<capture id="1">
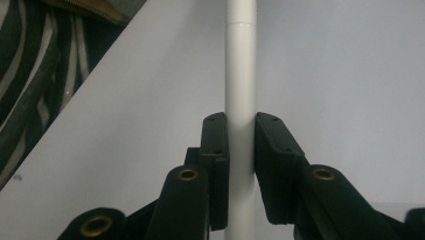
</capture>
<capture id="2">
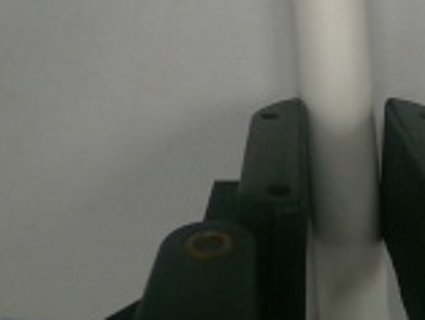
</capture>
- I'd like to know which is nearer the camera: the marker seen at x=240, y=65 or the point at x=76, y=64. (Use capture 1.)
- The marker seen at x=240, y=65.
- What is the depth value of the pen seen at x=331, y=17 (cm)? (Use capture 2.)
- 8.9 cm.
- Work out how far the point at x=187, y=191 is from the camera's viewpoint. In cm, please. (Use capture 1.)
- 6.2 cm.
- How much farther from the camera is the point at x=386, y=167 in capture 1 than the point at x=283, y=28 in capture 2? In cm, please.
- 14.0 cm.
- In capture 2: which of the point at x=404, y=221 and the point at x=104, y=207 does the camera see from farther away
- The point at x=104, y=207.
